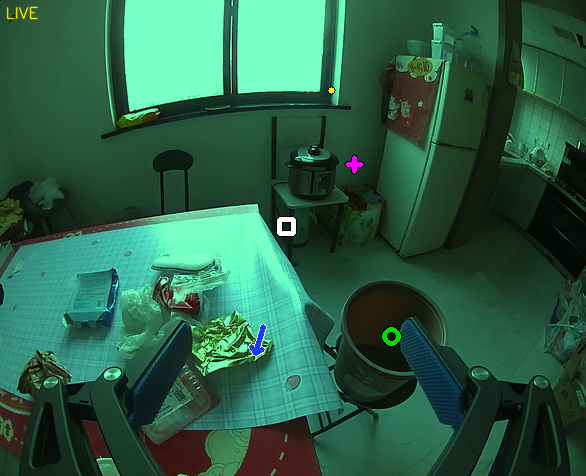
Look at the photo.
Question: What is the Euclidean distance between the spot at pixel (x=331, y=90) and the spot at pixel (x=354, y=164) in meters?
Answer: Approximately 0.59 m.

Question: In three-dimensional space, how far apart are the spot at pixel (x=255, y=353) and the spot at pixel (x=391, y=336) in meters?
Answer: About 0.42 m, straight-line.

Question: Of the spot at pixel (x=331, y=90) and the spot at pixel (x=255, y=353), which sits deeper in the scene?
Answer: The spot at pixel (x=331, y=90), it's more distant.

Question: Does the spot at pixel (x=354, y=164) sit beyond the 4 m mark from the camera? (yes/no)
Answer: No.

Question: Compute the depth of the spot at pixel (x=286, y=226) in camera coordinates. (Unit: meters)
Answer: 1.64 m or so.

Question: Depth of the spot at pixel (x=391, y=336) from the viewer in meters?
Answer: Maybe 0.64 m.

